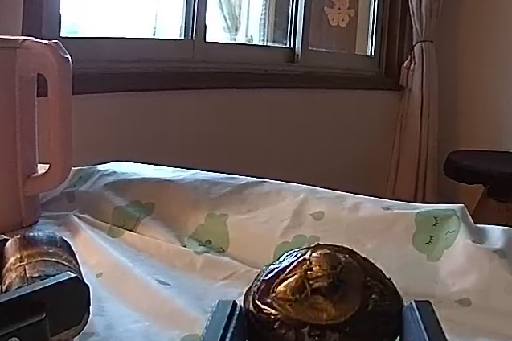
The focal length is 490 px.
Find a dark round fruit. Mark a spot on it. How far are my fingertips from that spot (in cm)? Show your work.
Where the fingertips would meet: at (323, 320), depth: about 12.9 cm
Dark round fruit: at (324, 311), depth: about 11.3 cm
Forward = object depth - fingertip depth = 11.3 - 12.9 = -1.6 cm
Right of the fingertips: about 0.0 cm
Down from the fingertips: about -0.7 cm
Total distance = sqrt(forward^2 + right^2 + down^2) = sqrt((-1.6)^2 + 0.0^2 + (-0.7)^2) = 1.7 cm
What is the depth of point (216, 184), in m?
0.504
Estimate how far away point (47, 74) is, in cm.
44.8
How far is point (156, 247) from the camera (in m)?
0.443
